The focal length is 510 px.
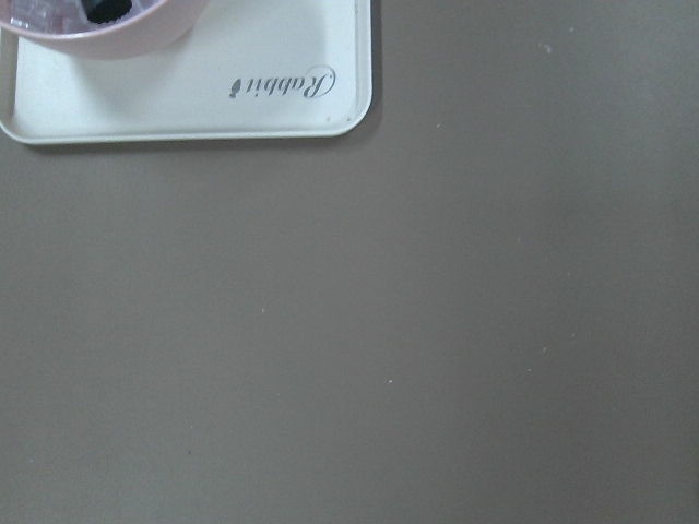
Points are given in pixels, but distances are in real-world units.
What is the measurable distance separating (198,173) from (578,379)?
0.34m

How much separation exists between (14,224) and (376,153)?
0.30 m

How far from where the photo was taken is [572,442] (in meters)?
0.39

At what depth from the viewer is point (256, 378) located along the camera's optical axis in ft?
1.30

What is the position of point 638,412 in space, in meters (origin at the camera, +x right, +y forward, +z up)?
(0.221, 0.389, -0.113)

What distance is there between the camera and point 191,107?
41.6 centimetres

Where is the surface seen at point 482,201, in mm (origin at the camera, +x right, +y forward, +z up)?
(106, 407, 51)

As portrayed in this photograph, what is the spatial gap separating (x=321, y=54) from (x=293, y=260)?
0.567 feet

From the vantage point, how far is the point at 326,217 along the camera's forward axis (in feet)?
1.34

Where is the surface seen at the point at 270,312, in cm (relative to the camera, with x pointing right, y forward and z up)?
(-6.3, 40.2, -3.8)

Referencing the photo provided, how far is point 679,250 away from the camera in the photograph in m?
0.40

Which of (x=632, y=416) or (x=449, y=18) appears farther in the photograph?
(x=449, y=18)

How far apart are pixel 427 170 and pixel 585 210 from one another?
0.13 metres

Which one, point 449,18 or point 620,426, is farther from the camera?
point 449,18

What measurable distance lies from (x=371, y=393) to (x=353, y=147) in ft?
0.65

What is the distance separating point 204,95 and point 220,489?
12.35 inches

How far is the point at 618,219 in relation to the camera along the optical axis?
404 mm

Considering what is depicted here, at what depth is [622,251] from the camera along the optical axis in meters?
0.40

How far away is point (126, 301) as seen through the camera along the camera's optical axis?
0.41 meters

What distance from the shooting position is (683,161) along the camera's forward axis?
1.336ft
